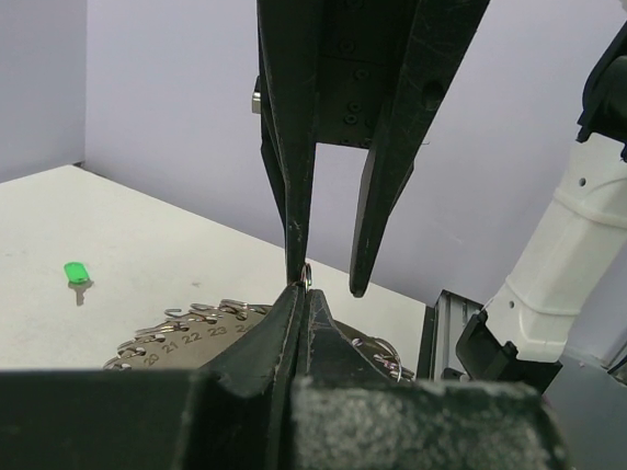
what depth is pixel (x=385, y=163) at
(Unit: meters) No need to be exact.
Approx. 0.16 m
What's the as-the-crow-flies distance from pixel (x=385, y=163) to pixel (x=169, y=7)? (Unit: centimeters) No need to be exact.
Approx. 69 cm
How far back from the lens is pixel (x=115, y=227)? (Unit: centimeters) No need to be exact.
Approx. 66 cm
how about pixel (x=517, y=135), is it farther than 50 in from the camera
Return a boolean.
False
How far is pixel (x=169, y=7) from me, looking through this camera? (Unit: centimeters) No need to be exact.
Approx. 70 cm
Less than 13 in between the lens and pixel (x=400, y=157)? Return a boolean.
True
